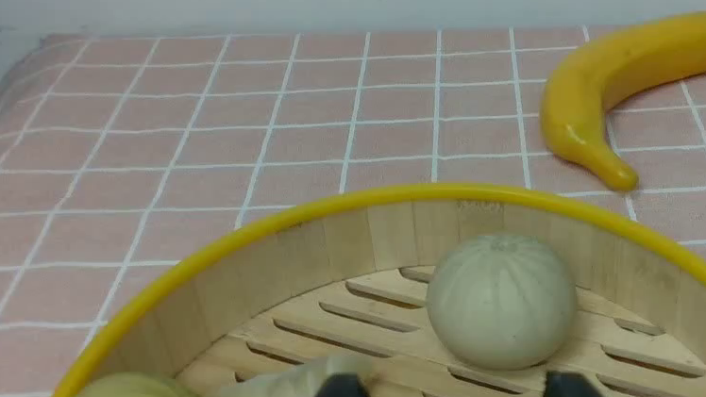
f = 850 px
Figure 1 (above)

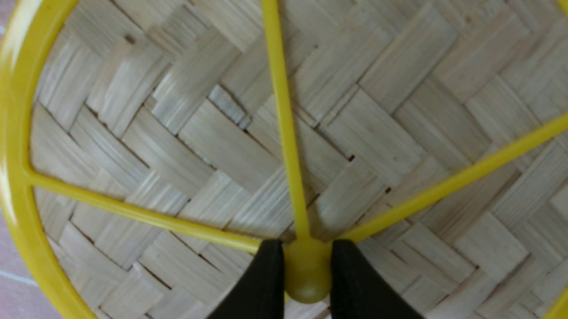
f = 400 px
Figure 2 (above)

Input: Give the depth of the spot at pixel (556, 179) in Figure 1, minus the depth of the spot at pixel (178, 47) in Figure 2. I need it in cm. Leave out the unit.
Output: 30.9
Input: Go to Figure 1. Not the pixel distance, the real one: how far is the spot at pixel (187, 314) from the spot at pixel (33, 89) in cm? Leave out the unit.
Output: 28.4
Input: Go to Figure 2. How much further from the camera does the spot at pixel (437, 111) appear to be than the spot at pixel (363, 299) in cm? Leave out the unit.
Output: 3.1
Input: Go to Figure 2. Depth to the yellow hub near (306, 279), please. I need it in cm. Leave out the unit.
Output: 11.1
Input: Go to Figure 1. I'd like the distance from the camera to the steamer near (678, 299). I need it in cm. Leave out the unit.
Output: 31.3
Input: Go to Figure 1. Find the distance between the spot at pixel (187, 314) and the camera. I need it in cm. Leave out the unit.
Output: 33.2
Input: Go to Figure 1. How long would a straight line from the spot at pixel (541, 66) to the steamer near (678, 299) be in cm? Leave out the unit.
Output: 23.4
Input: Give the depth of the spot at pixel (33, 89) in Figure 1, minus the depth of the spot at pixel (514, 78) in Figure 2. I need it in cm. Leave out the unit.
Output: 44.7
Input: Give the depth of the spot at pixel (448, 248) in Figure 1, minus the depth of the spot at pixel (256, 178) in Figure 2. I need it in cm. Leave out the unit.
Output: 24.6
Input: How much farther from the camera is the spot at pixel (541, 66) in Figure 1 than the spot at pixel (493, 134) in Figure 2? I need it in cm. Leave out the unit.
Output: 40.0
